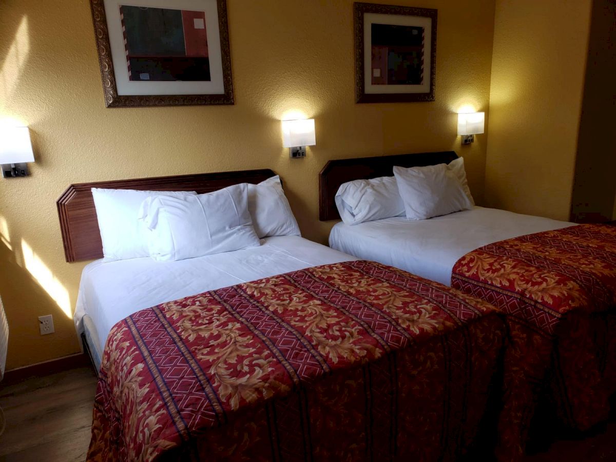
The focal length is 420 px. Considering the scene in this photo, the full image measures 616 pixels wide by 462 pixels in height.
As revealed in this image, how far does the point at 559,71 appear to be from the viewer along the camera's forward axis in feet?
10.5

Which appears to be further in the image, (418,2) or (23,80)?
(418,2)

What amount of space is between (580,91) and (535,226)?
4.00 ft

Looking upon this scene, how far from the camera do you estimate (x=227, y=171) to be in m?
2.75

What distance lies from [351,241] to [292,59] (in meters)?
1.28

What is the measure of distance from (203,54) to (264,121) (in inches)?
21.6

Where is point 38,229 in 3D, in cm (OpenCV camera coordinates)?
(-147, -1, 231)

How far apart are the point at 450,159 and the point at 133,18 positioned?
259 cm

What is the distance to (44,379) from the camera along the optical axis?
2.40m

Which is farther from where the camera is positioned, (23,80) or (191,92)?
(191,92)

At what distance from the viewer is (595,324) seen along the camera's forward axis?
1.75 metres

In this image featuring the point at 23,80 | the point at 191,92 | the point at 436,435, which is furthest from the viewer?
the point at 191,92

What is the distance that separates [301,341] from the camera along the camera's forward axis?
1.30 metres

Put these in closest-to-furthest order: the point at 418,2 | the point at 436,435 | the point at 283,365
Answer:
the point at 283,365, the point at 436,435, the point at 418,2

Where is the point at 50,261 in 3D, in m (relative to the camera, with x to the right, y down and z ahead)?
(-1.44, 0.17, 2.37)

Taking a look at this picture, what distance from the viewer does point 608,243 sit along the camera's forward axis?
7.18ft

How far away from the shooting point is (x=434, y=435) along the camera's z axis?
141cm

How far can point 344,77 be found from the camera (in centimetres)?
306

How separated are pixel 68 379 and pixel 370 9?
3.08 m

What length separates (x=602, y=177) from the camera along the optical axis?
11.2 feet

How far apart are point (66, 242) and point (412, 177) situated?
228 cm

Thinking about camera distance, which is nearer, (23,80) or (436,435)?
(436,435)

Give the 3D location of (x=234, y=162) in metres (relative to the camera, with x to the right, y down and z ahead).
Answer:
(-0.48, -0.44, 2.78)
